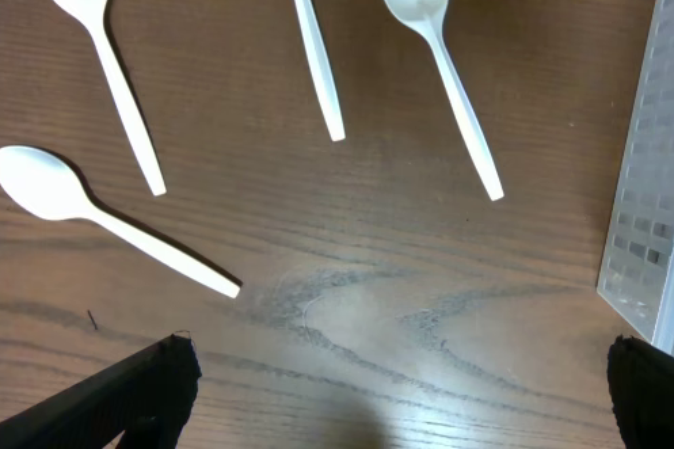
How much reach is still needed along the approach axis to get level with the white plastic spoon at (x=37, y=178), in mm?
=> Still 174 millimetres.
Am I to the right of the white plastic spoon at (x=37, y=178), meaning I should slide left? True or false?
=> True
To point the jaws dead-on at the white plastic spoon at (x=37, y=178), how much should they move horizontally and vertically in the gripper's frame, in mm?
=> The gripper should go 219 millimetres left and 29 millimetres down.
